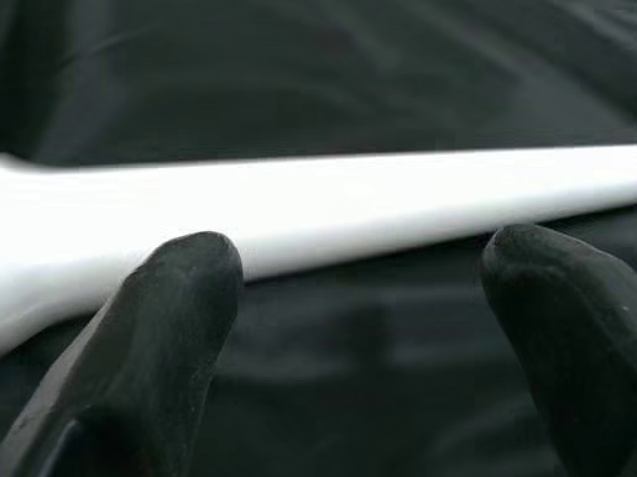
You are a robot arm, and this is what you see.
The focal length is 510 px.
I'd like the distance from the camera to pixel 436,470. In inches, please. Answer: Somewhere near 5.2 inches.
How far off is pixel 557,310 from whoever took this picture? In inches, please. Answer: Close to 2.9 inches.
how far pixel 599,446 from pixel 325,362
In inches, please. Answer: It comes to 3.6 inches.
What depth does the camera see pixel 165,414 at? In inches, please. Answer: The camera is 2.5 inches from pixel 165,414.
which one is more distant pixel 599,446 or pixel 314,261 Answer: Pixel 314,261 is the more distant one.
